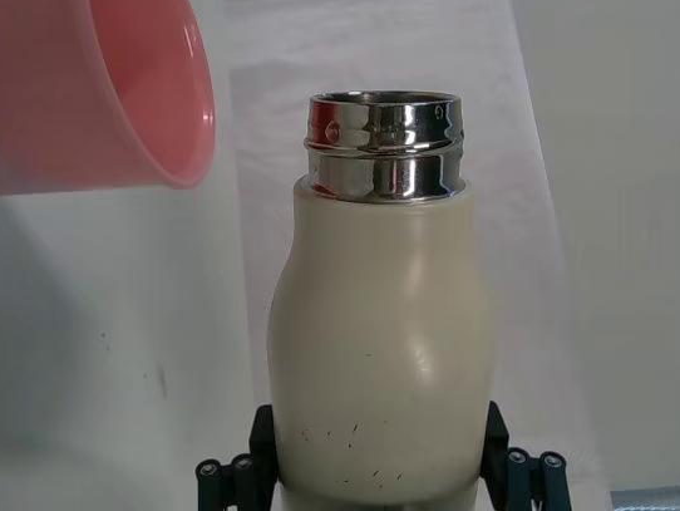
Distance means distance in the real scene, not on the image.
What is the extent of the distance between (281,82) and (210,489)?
1.605ft

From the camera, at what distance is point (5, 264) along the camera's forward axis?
17.4 cm

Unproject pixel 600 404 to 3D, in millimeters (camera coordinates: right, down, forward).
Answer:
(364, 209, 672)

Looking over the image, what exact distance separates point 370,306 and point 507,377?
1.265ft

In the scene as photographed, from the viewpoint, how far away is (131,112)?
0.503 ft

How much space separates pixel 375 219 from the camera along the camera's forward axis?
0.404ft

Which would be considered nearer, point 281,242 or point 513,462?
point 513,462

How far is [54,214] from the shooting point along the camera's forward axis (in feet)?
0.669

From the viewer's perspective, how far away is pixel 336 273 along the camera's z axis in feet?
0.425

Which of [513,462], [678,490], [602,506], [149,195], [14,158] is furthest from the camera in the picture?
[678,490]

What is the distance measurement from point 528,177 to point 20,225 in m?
0.452

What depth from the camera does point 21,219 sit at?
0.186 m

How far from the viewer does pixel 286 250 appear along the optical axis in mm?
519

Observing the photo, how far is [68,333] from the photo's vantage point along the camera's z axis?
202 millimetres

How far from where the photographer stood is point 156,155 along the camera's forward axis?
14.4 cm

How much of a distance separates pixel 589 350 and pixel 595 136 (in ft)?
1.053

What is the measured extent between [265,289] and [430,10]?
0.361 meters

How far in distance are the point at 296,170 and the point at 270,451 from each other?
1.340 feet

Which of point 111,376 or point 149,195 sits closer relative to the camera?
point 111,376

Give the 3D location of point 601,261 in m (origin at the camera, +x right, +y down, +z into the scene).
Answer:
(0.382, 0.009, 0.705)

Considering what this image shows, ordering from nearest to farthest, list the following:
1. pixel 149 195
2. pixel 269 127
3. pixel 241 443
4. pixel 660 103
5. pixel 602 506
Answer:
pixel 149 195 < pixel 241 443 < pixel 602 506 < pixel 269 127 < pixel 660 103

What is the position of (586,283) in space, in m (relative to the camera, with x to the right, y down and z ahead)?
(0.360, 0.040, 0.705)

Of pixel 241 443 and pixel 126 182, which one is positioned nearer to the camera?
pixel 126 182
